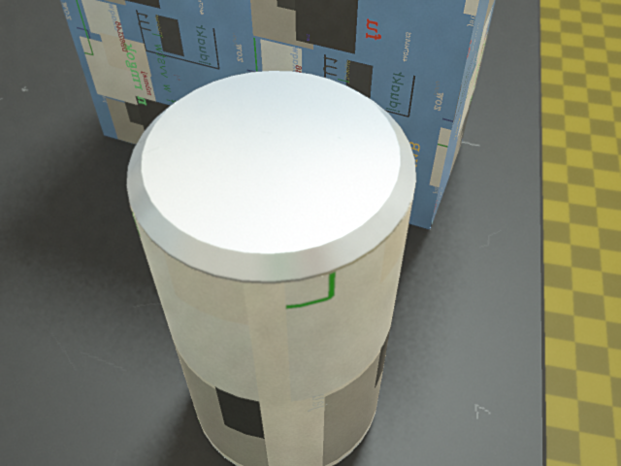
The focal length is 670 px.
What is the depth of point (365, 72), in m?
0.243
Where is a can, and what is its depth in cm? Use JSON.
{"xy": [277, 257], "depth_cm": 13.3}
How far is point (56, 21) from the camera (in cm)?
39.5
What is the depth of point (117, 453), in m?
0.232
